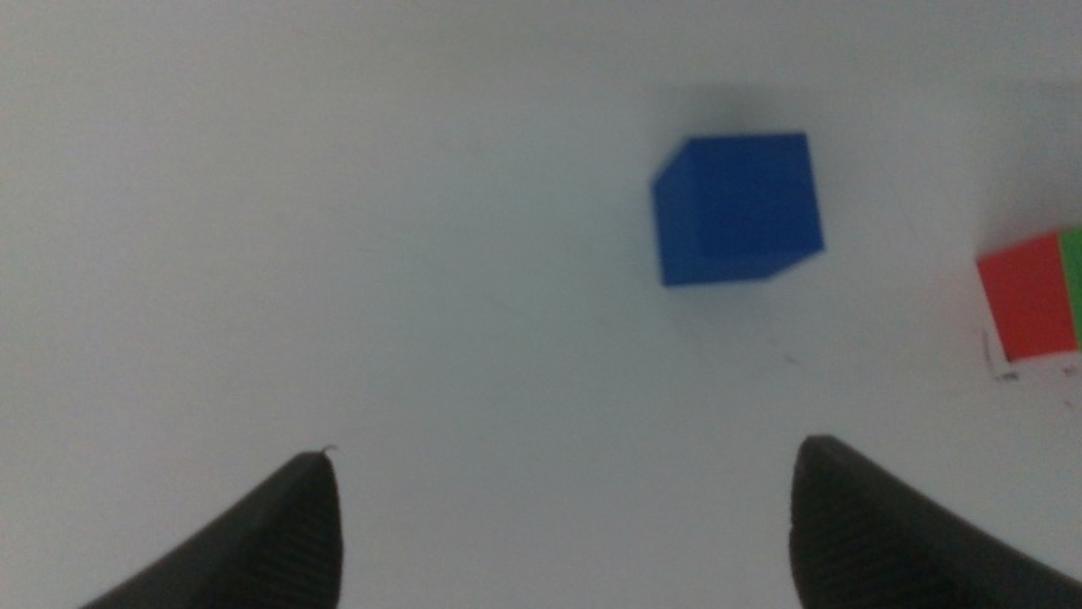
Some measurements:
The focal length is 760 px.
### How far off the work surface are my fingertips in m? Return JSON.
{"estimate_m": 0.204}

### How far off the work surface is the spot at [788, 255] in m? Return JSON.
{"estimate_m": 0.051}

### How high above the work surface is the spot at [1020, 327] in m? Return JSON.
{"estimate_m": 0.022}

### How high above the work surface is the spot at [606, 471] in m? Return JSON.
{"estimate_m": 0.000}

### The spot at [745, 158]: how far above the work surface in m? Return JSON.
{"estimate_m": 0.051}

